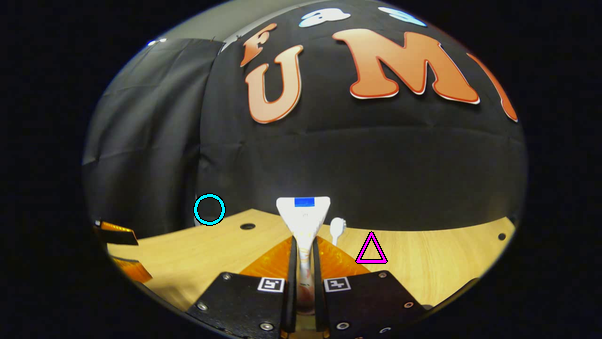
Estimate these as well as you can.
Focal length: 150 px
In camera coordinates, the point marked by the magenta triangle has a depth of 295 millimetres.
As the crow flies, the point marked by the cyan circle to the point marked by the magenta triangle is 716 millimetres.
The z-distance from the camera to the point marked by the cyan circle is 625 millimetres.
